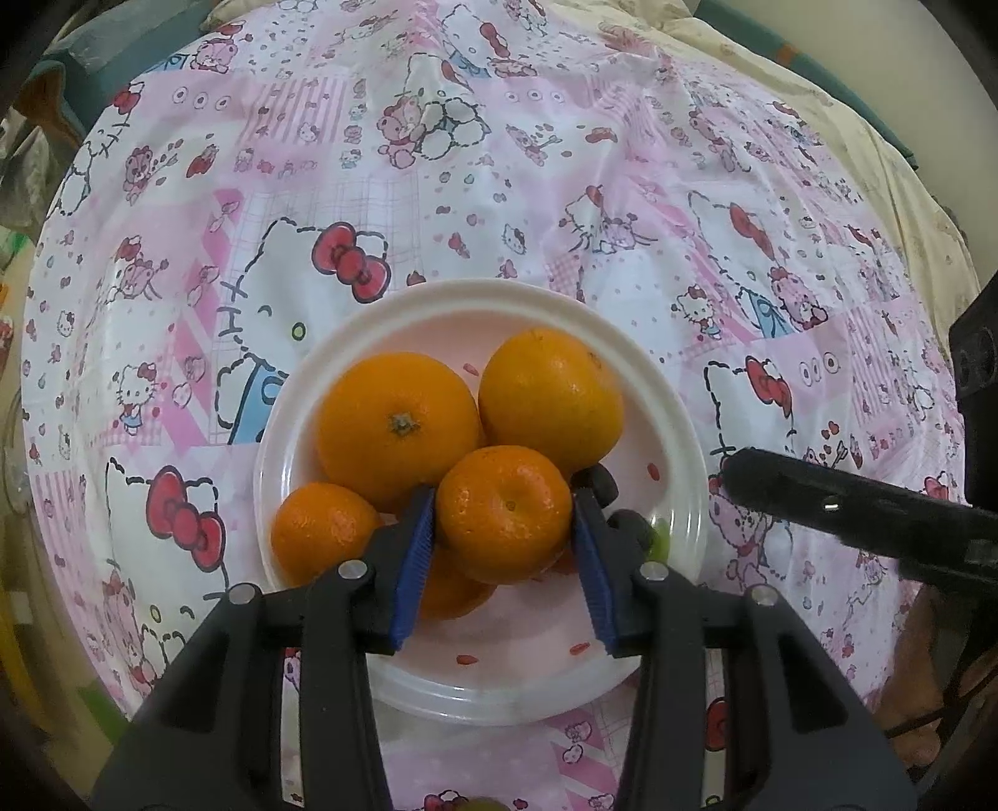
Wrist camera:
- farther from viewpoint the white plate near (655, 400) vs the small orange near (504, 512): the white plate
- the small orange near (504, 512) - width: 3.9cm
